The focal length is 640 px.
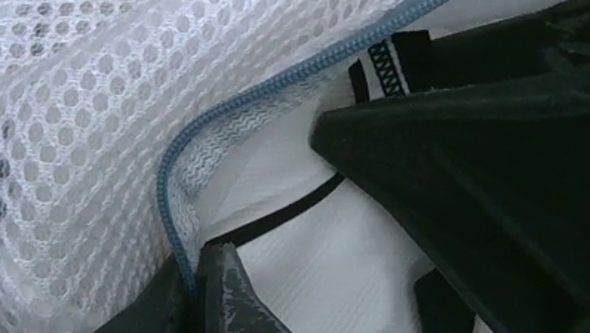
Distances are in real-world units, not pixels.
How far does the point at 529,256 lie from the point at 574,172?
0.02m

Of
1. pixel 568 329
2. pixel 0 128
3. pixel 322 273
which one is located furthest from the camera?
pixel 322 273

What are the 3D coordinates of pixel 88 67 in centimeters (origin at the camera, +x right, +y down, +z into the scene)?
(-3.8, -1.8, 11.3)

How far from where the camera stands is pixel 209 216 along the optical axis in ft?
0.48

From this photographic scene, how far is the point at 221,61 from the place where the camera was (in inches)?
4.66

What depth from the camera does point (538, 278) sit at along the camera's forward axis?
0.14 m

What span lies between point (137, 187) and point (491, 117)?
7.0cm

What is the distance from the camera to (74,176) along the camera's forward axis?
114mm

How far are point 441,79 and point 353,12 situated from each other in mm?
49

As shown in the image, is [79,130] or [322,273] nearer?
[79,130]

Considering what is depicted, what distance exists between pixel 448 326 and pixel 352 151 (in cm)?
6.5

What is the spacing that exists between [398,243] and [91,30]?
0.11 meters

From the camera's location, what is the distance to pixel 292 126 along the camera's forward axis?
159mm

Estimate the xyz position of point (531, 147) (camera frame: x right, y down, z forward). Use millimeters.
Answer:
(46, -4, 130)

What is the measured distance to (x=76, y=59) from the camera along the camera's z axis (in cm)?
11.3

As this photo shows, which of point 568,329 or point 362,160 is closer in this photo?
point 568,329

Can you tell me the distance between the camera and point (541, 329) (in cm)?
14.4

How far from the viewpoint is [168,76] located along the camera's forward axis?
4.56 inches

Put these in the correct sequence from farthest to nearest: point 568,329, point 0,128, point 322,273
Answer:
point 322,273
point 568,329
point 0,128

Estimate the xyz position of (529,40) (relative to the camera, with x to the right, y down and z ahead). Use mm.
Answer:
(56, -30, 156)

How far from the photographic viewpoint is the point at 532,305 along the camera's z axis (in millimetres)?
144

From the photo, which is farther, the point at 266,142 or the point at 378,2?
the point at 266,142

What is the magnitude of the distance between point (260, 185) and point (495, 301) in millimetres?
61
